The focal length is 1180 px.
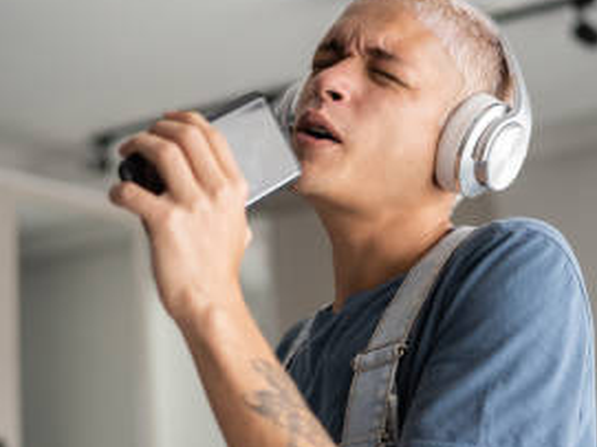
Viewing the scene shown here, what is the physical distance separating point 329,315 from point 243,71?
10.9ft

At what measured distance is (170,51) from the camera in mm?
4180

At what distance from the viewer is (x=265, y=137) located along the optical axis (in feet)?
3.12

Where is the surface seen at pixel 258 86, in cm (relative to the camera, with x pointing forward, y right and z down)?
(457, -15, -52)

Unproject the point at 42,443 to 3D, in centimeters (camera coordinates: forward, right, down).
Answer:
(363, -79, 68)

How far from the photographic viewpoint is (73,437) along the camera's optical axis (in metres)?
3.70

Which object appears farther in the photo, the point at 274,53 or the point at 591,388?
the point at 274,53

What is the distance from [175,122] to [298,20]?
10.5 feet

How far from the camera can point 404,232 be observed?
112cm

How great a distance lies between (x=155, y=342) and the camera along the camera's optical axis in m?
3.86

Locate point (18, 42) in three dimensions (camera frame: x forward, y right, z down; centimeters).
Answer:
(404, -95, -61)

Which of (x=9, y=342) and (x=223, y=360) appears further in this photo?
(x=9, y=342)

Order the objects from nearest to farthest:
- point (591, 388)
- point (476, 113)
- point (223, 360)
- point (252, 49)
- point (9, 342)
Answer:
point (223, 360), point (591, 388), point (476, 113), point (9, 342), point (252, 49)

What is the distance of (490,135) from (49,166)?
4473 millimetres

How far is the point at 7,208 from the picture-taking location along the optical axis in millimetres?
3441

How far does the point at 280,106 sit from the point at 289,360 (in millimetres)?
256

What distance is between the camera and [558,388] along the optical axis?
0.85 meters

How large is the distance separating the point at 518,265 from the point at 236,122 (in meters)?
0.25

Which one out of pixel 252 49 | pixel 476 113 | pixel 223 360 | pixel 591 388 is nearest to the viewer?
pixel 223 360

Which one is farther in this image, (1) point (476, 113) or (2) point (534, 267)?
(1) point (476, 113)

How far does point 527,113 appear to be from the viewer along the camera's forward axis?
1.19 meters

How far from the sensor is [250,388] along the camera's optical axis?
0.76 m

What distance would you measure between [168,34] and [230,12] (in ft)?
0.91
